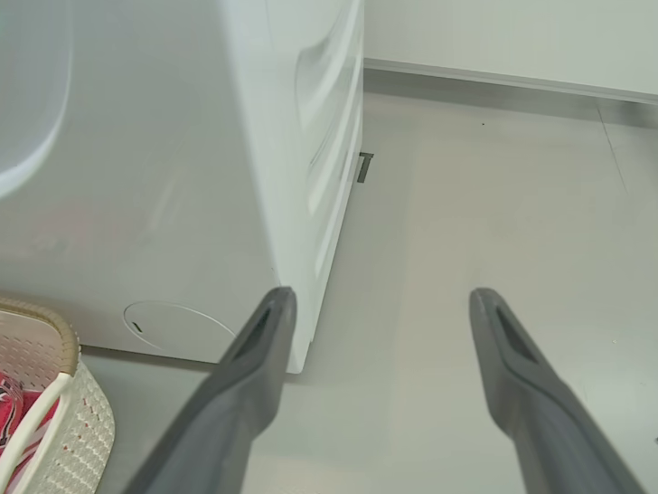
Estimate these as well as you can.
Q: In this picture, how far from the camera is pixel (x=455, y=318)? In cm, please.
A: 55.3 cm.
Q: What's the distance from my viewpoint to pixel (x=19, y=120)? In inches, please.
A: 12.0 in.
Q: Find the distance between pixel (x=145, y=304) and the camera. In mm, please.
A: 410 mm.
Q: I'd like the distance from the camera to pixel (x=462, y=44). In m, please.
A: 0.805 m.
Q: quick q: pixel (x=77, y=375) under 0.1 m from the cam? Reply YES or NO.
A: NO.
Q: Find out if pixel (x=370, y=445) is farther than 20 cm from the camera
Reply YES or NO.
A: YES.
